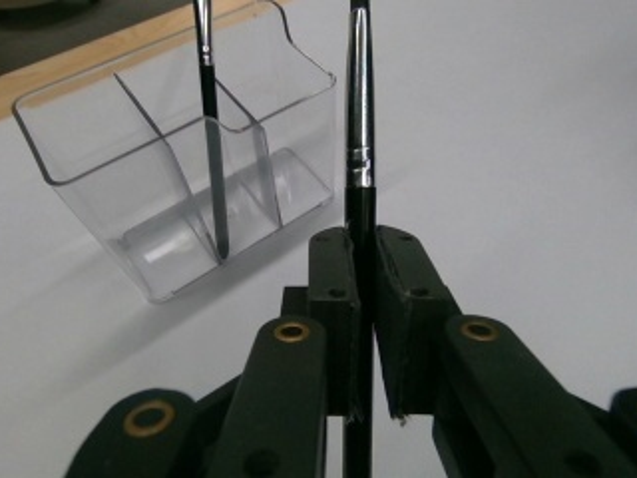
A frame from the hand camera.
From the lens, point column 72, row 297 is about 240 millimetres away.
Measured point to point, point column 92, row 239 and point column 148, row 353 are 87 millimetres apart.
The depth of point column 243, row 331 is 225 millimetres.
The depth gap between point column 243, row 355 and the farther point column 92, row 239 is 42 millimetres.
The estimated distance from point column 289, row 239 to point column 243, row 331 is 61 millimetres.
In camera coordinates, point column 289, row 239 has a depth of 256 millimetres.
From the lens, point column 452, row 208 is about 264 millimetres away.
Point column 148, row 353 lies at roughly 221 millimetres from the camera.
